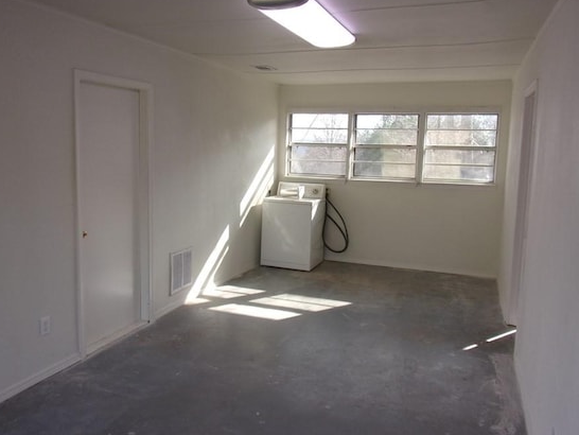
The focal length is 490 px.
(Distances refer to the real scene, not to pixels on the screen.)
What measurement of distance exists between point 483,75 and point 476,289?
7.60 feet

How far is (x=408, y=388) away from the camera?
3.13m

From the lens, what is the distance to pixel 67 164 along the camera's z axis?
3073mm

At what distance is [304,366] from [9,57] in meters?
2.66

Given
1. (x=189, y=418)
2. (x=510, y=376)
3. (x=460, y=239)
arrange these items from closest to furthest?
(x=189, y=418), (x=510, y=376), (x=460, y=239)

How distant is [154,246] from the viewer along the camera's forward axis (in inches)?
160

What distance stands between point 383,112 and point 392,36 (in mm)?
2710

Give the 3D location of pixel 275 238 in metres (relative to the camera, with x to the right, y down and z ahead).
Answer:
(-0.18, 0.25, 6.01)

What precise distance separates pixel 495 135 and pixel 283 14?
3.94 meters

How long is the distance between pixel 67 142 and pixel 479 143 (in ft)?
15.3

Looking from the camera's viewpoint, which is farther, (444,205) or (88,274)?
(444,205)

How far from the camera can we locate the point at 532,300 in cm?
286

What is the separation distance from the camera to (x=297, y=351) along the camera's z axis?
364cm

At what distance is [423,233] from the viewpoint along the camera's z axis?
6.14m

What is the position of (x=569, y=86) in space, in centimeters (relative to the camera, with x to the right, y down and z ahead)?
(126, -59, 222)

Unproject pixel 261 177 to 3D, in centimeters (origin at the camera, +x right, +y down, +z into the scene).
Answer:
(-36, -50, 610)

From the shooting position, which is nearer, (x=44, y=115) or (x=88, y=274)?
(x=44, y=115)

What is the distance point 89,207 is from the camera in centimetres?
342

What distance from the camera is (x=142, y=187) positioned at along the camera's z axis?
155 inches

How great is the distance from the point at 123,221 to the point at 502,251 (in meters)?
3.91

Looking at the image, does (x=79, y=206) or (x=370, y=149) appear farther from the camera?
(x=370, y=149)

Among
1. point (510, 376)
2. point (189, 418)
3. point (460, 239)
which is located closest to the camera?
point (189, 418)

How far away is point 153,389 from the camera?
3000 mm
